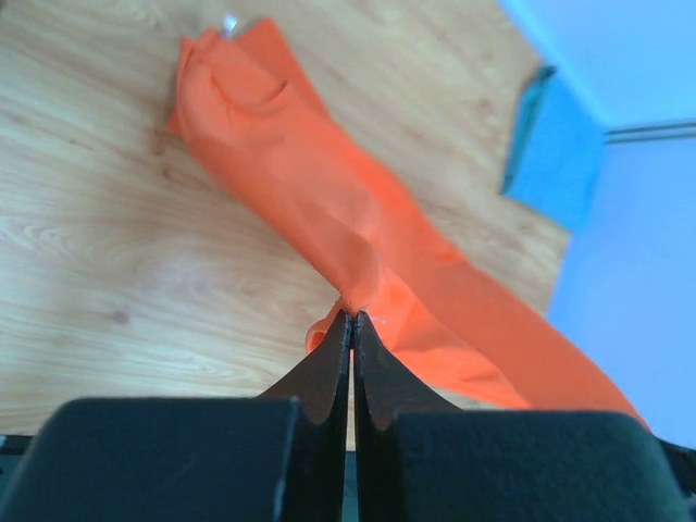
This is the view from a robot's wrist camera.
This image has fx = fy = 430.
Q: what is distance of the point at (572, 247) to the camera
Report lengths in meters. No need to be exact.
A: The camera is 0.90 m from the point at (572, 247).
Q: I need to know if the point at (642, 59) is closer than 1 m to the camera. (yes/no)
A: yes
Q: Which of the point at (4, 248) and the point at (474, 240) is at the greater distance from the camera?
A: It's the point at (474, 240).
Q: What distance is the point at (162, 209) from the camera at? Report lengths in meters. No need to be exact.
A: Around 0.40 m.
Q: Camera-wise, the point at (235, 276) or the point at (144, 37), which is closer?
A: It looks like the point at (144, 37) is nearer.
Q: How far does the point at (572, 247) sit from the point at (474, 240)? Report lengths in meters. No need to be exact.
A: Best guess: 0.34 m.
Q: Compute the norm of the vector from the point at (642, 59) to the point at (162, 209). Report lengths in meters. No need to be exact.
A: 0.78 m
